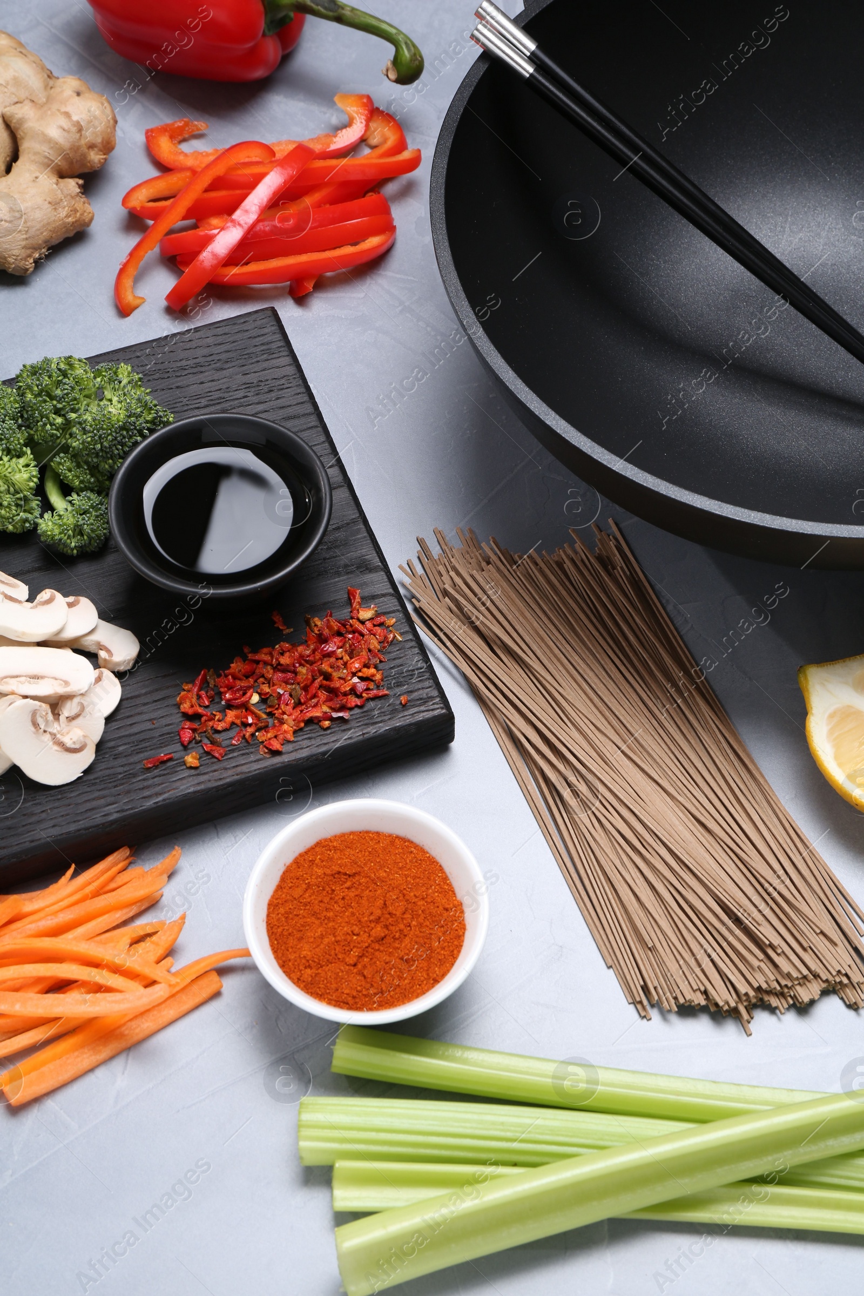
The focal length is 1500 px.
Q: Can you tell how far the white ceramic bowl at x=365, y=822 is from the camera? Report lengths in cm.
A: 51.7cm.
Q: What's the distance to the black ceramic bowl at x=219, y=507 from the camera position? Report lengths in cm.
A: 53.5cm.
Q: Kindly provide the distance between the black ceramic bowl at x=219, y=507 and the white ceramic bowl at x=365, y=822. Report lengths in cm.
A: 12.4cm.
